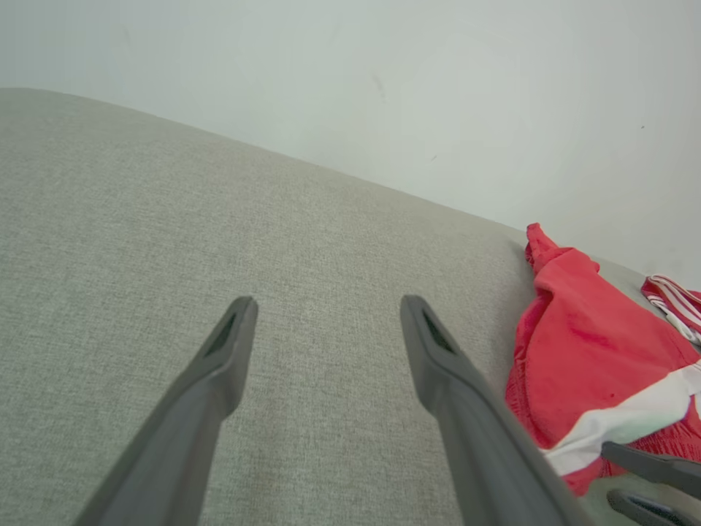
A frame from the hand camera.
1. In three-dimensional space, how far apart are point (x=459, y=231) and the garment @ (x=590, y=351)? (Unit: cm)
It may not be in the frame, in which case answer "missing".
They're about 18 centimeters apart.
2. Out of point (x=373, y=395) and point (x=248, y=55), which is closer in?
Closer: point (x=373, y=395)
